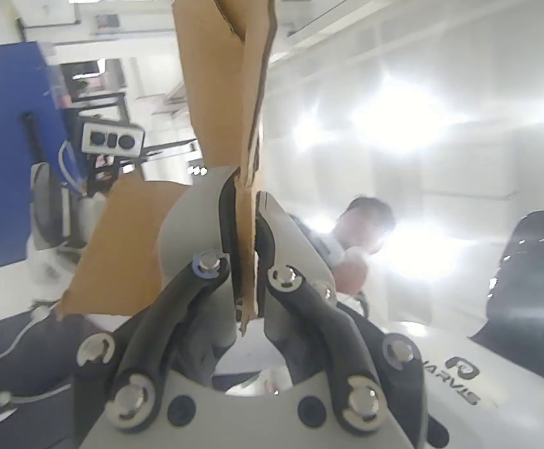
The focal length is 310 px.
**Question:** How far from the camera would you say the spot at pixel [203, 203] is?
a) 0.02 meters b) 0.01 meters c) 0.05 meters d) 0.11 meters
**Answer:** d) 0.11 meters

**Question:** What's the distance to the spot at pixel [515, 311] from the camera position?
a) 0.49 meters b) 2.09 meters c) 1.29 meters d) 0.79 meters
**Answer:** a) 0.49 meters

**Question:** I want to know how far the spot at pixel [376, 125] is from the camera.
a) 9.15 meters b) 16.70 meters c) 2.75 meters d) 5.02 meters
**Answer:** d) 5.02 meters

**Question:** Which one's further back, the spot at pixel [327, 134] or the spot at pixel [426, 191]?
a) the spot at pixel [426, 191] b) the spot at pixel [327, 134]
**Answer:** b) the spot at pixel [327, 134]

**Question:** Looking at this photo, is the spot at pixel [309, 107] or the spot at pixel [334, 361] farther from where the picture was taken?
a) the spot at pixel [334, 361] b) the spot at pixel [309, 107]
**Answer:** b) the spot at pixel [309, 107]

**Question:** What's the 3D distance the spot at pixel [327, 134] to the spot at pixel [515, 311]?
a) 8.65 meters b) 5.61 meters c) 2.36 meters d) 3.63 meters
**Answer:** b) 5.61 meters

